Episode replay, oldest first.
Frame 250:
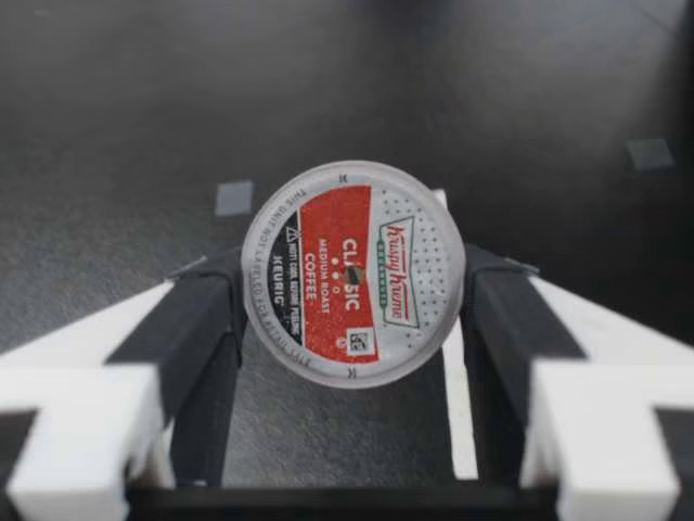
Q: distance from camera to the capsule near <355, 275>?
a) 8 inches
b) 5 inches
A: b)
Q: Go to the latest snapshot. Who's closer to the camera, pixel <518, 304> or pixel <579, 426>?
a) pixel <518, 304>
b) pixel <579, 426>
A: b)
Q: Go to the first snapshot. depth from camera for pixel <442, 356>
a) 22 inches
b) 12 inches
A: b)
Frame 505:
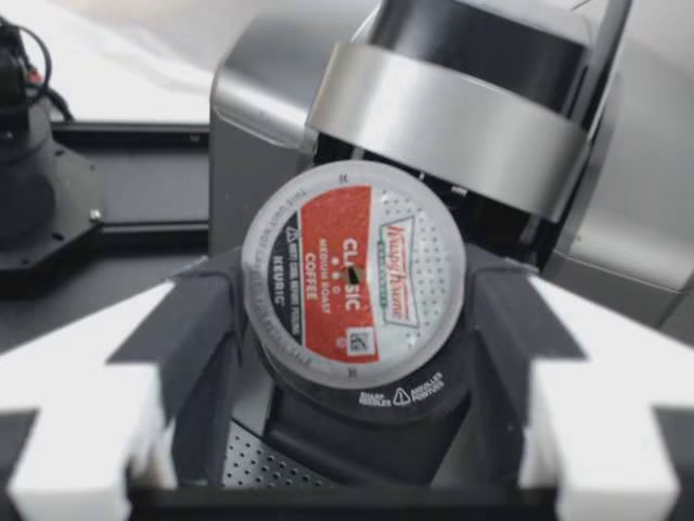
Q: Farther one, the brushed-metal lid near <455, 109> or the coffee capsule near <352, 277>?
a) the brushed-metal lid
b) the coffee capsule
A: a)
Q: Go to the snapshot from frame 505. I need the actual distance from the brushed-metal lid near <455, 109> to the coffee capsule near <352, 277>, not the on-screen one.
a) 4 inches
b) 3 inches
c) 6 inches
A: a)
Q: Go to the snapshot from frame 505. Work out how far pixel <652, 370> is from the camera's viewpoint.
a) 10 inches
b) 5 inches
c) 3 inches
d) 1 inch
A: c)
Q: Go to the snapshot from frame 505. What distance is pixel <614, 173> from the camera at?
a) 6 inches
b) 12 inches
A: b)
